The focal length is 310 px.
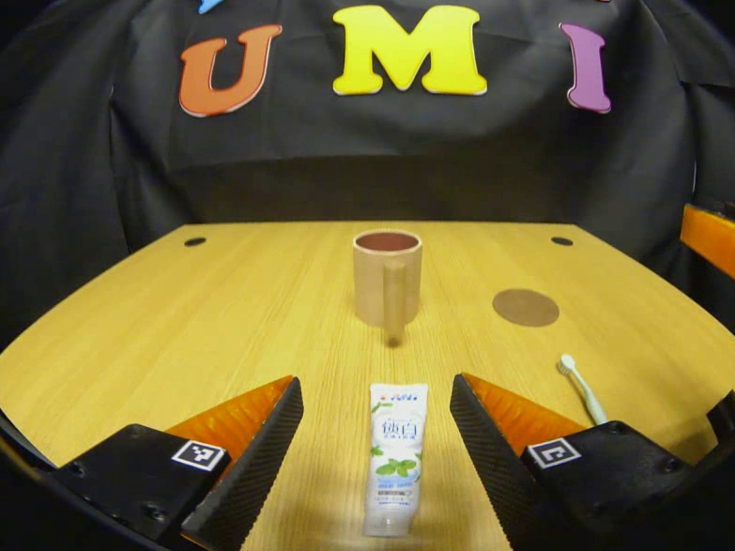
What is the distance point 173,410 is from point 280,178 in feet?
1.918

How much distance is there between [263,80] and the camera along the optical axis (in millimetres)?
536

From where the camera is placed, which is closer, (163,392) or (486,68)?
(163,392)

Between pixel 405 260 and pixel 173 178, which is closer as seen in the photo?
pixel 405 260

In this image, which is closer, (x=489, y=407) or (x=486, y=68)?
(x=489, y=407)

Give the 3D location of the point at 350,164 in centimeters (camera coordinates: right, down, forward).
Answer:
(-3.9, -27.3, 61.2)

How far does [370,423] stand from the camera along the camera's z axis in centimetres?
20.9

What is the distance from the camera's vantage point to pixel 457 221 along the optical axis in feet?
2.164

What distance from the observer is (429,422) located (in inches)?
8.16

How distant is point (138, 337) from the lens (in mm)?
284

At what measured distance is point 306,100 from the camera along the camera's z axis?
55.6cm

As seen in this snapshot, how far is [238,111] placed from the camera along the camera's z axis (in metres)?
0.566

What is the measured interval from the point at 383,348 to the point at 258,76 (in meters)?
0.720

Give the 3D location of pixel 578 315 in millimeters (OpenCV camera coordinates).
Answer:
(267, 62, 311)

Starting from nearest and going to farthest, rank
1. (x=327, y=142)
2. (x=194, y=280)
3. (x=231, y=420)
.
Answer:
(x=231, y=420) → (x=194, y=280) → (x=327, y=142)

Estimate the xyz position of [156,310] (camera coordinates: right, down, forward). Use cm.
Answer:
(-29.5, 5.9, 34.2)

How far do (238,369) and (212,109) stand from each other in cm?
69.5

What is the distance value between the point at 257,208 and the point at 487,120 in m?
0.583

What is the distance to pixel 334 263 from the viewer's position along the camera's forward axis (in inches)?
19.22

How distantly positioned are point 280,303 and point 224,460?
310 mm

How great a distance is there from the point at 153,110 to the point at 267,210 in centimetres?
50.6

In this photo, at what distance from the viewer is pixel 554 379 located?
0.227 m

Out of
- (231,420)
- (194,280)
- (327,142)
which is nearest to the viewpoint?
(231,420)
